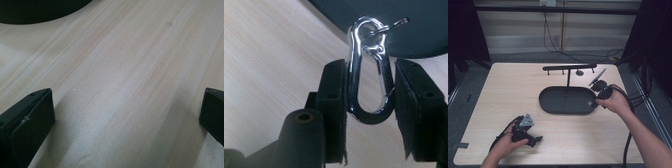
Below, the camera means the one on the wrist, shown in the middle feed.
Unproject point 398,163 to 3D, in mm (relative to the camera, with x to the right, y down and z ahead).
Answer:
(55, 69, 211)

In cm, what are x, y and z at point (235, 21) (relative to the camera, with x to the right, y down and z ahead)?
(-8.7, -5.5, 20.9)

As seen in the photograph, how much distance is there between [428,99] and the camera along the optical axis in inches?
2.88

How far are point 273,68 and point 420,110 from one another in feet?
0.525

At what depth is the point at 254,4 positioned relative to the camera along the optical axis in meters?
0.204

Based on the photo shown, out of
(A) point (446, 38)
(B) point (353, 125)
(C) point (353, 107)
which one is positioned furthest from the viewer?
(B) point (353, 125)

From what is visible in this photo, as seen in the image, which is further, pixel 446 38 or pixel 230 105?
pixel 230 105

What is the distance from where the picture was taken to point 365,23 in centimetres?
10.1

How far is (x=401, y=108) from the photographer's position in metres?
0.093

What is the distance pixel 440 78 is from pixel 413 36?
42 mm

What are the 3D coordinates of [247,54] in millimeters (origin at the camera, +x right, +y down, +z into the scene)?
(-77, -27, 212)

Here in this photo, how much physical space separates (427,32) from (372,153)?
0.115 meters

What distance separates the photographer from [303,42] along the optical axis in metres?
0.204

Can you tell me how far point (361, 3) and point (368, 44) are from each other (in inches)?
4.14

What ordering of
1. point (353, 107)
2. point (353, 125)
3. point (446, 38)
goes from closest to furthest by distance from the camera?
point (353, 107)
point (446, 38)
point (353, 125)

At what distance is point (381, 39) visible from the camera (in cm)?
10.0

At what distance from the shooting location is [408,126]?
0.280 feet

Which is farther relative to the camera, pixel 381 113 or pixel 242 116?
pixel 242 116

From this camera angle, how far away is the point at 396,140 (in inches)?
8.21

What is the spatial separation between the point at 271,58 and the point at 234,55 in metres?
0.034

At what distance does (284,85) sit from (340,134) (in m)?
0.142

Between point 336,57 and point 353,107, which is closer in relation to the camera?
point 353,107

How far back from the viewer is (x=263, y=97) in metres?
0.216
